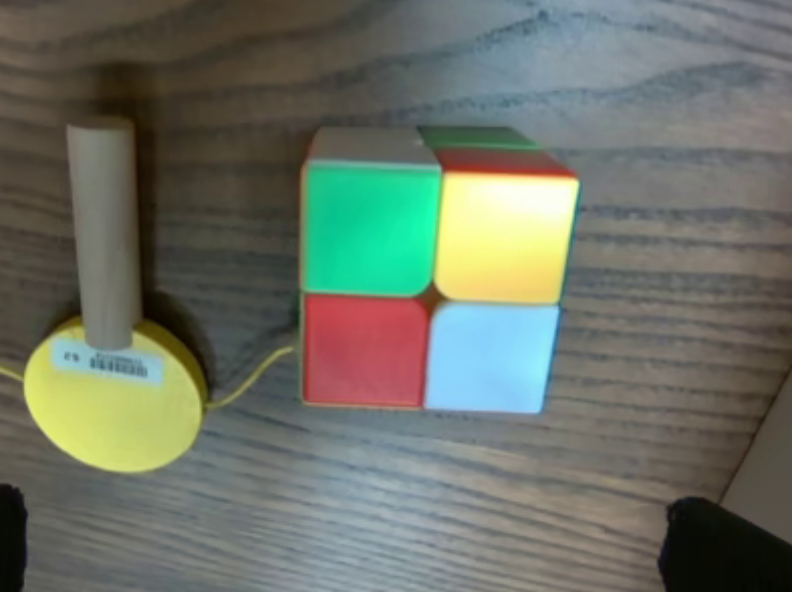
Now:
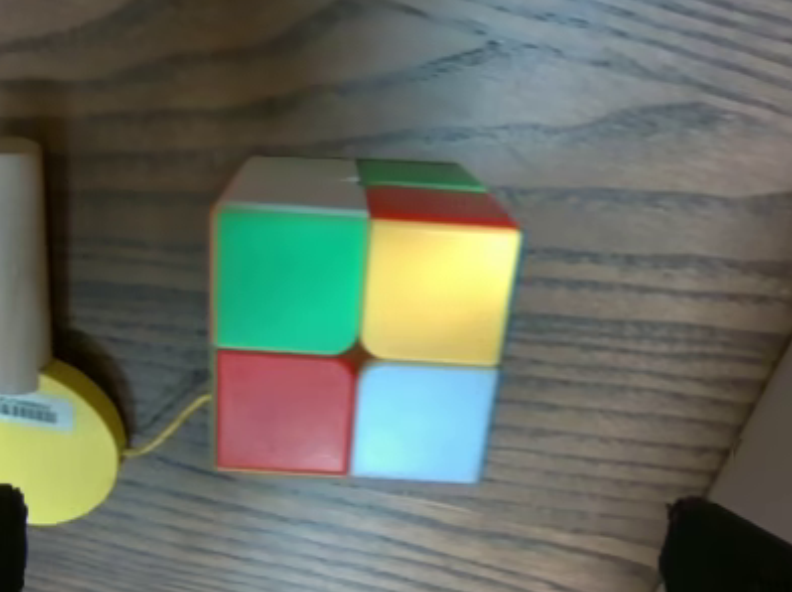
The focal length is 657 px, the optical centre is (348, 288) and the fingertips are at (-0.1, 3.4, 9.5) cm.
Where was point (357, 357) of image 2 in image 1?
[431, 298]
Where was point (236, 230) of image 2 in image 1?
[323, 185]
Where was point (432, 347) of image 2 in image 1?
[499, 287]
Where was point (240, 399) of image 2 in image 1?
[326, 339]
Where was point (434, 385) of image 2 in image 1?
[501, 322]
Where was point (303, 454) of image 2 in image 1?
[383, 388]
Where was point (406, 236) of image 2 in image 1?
[475, 187]
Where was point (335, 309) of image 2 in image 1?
[411, 254]
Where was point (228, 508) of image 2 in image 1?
[300, 457]
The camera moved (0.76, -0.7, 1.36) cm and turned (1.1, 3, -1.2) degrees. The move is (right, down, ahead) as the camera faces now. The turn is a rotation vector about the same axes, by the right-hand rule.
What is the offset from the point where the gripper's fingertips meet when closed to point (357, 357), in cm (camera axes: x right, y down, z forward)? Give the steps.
Same point in image 1: (431, 298)
Lens distortion: small
Corrected for the turn = (431, 298) rotated by (-1.1, -3, 1.2) degrees = (396, 312)
Shift in y = 312 - 357 = -45 px
Pixels from centre = 312 - 288 = 24 px
Depth = (focal length × move down - pixels from centre × move ahead) / shift = (657 × (-0.7) - 24 × 1.36) / (-45) = (-459.9 - 32.64) / (-45) = -492.54 / (-45) = 10.9 cm
Right of the camera = (x - centre x) × depth / focal length = (357 - 348) × 10.9 / 657 = 0.1 cm
Down from the camera = (y - centre y) × depth / focal length = (357 - 288) × 10.9 / 657 = 1.1 cm
From the fingertips = (right, down, depth) - fingertips = (0.1, 1.1, 10.9) - (-0.1, 3.4, 9.5) = (0.2, -2.3, 1.4) cm
Would the fingertips close on that exact spot? no
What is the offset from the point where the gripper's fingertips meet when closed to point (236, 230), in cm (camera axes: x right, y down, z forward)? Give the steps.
Same point in image 1: (323, 185)
Lens distortion: small
Corrected for the turn = (323, 185) rotated by (-1.1, -3, 1.2) degrees = (291, 197)
Shift in x = 291 - 236 = 55 px
Pixels from centre = 291 - 348 = -57 px
Depth = (focal length × move right - pixels from centre × move ahead) / shift = (657 × 0.76 - (-57) × 1.36) / 55 = (499.32 - (-77.52)) / 55 = 576.84 / 55 = 10.5 cm
Right of the camera = (x - centre x) × depth / focal length = (236 - 348) × 10.5 / 657 = -1.8 cm
Down from the camera = (y - centre y) × depth / focal length = (230 - 288) × 10.5 / 657 = -0.9 cm
From the fingertips = (right, down, depth) - fingertips = (-1.8, -0.9, 10.5) - (-0.1, 3.4, 9.5) = (-1.7, -4.3, 1.0) cm
Would the fingertips close on that exact spot? no
